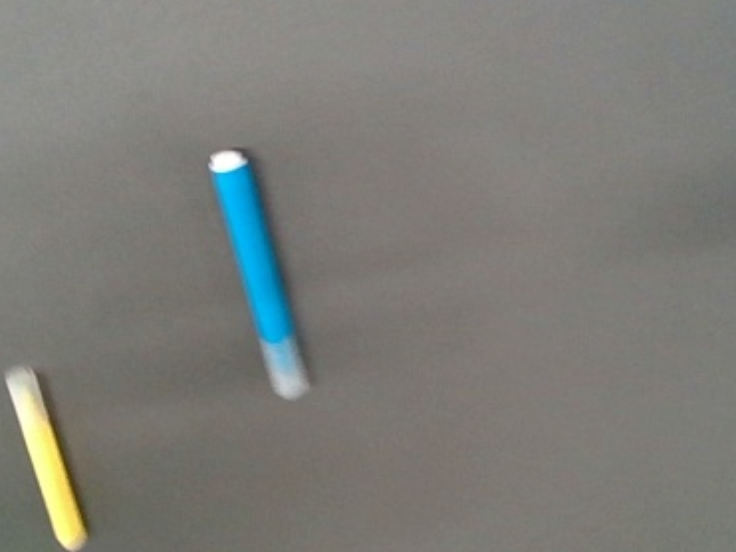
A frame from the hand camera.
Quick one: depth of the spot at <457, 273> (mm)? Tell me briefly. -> The range from the camera to the spot at <457, 273> is 366 mm.
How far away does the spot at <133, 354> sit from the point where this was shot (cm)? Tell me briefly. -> The camera sees the spot at <133, 354> at a depth of 40.6 cm.
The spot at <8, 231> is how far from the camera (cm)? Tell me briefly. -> The depth of the spot at <8, 231> is 37.7 cm.
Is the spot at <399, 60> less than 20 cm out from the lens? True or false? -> false
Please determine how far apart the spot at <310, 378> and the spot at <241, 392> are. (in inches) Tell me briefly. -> Between the spot at <310, 378> and the spot at <241, 392>, the distance is 1.6 in.
